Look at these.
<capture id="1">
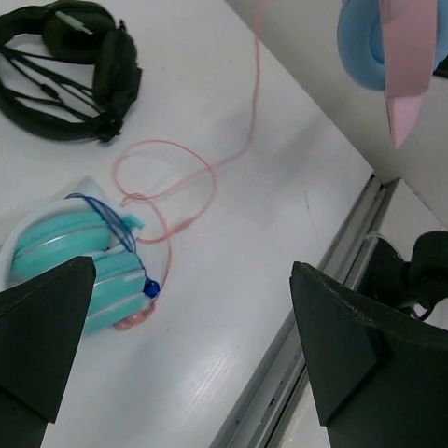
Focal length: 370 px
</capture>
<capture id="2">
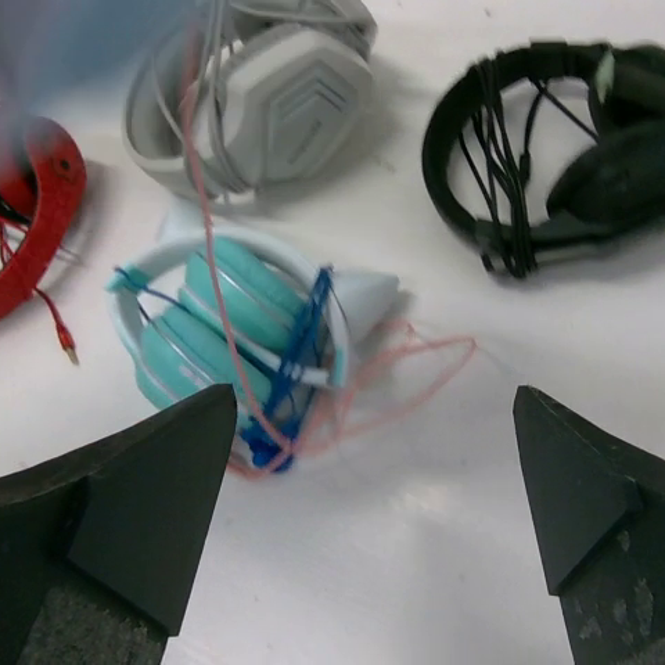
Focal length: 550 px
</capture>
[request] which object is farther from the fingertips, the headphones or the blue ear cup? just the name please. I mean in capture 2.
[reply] the headphones
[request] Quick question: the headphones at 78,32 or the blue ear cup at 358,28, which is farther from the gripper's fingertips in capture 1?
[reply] the headphones
